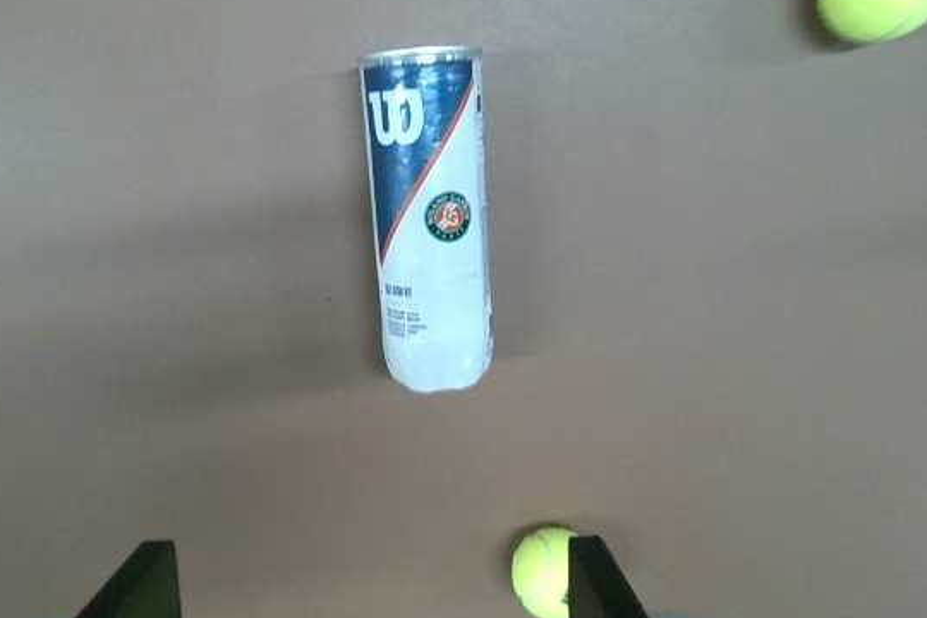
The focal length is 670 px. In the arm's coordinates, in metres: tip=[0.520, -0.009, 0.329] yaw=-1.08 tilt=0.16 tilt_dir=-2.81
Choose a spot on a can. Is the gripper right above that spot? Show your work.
Can: pixel (423, 90)
Spot straight below the gripper: (405, 291)
Offset right in the picture ≈ 0.011 m
Offset up in the picture ≈ 0.116 m
Picture right, in the arm's axes = (cos(yaw), sin(yaw)) = (cos(-1.08), sin(-1.08)) = (0.471, -0.882)
Picture up, in the arm's axes = (-sin(yaw), cos(yaw)) = (0.882, 0.471)
Move = offset right × picture right + offset up × picture up = 0.011 × (0.471, -0.882) + 0.116 × (0.882, 0.471) = (0.107, 0.045) m
Goal = tip + move = (0.520, -0.009) + (0.107, 0.045) = (0.627, 0.036) m
Length of the move = √(0.107² + 0.045²) = 0.116 m
Lined up (within 0.02 m)? 0.116 ≥ 0.02, so no
